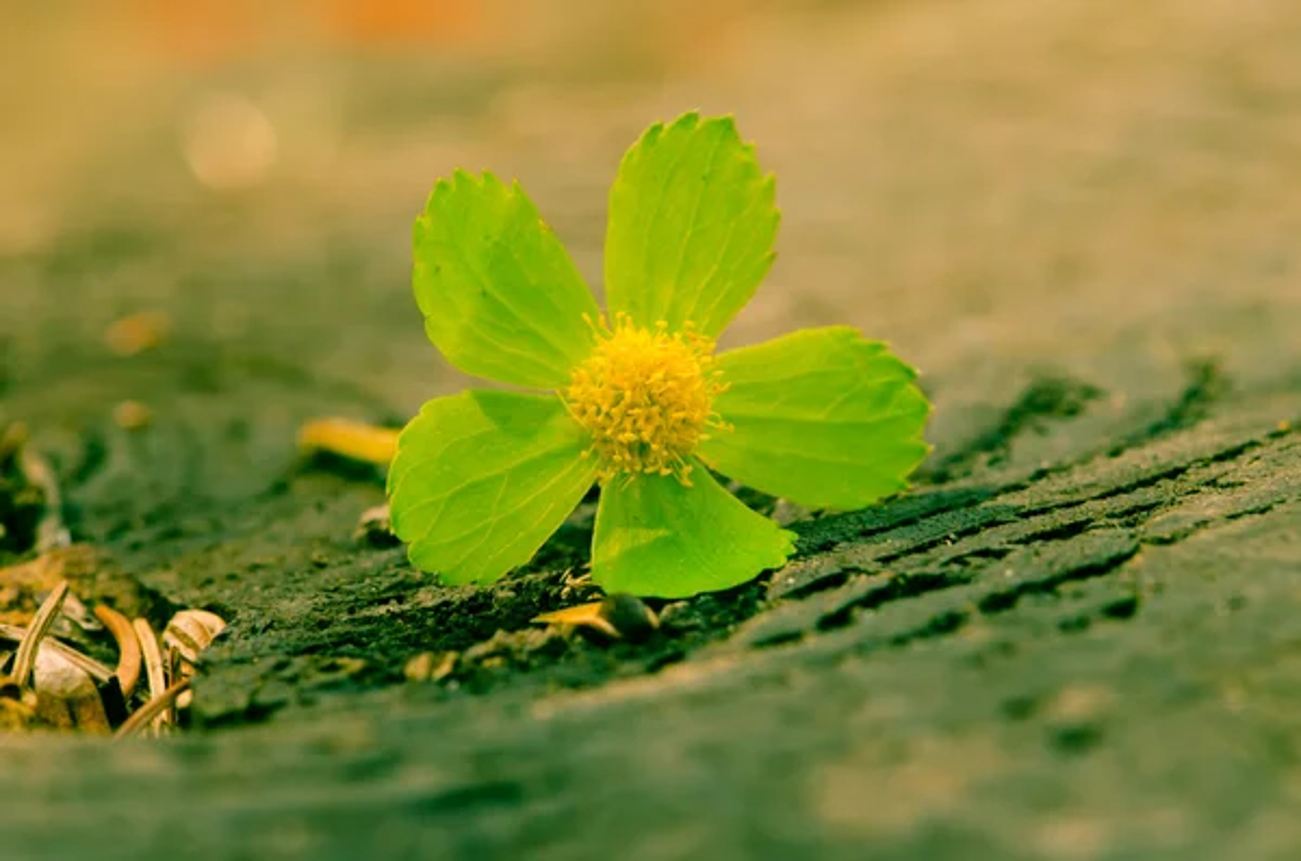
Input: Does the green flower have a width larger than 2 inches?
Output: no
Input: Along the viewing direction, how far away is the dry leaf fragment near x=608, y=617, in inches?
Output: 4.9 inches
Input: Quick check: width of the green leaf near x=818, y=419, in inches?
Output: 0.5 inches
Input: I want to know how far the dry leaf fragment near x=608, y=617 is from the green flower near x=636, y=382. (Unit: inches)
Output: 0.7 inches
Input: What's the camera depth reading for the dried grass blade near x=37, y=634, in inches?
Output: 5.3 inches
